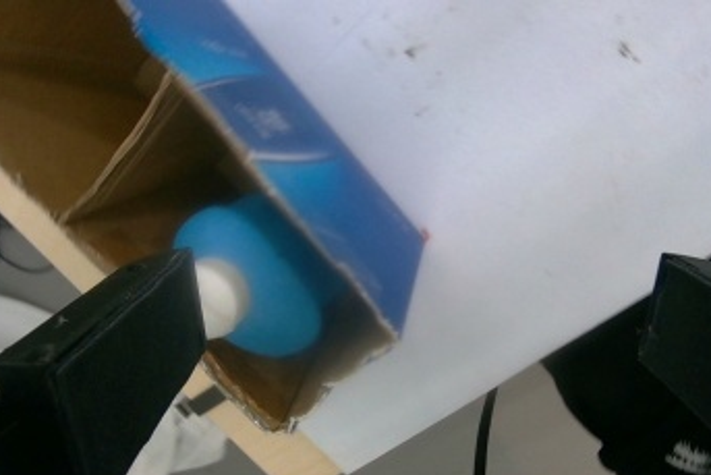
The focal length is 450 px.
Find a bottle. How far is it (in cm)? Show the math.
Position in the image: (268, 285)
Edges: (193, 217), (308, 345)
Span in the image = √((308 - 193)² + (345 - 217)²) = 172 px
Physical span ≈ 8.2 cm
Distance = focal length · physical span / span in the image = 450 · 8.2 / 172 = 21.5 cm
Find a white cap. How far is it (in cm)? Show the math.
Position in the image: (222, 287)
Edges: (218, 260), (230, 332)
Span in the image = √((230 - 218)² + (332 - 260)²) = 73 px
Physical span ≈ 3.0 cm
Distance = focal length · physical span / span in the image = 450 · 3.0 / 73 = 18.5 cm
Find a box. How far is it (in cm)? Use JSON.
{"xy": [129, 104], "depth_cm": 32.6}
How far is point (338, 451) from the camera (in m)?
0.430
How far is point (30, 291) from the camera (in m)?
1.074
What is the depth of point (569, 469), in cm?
111.1
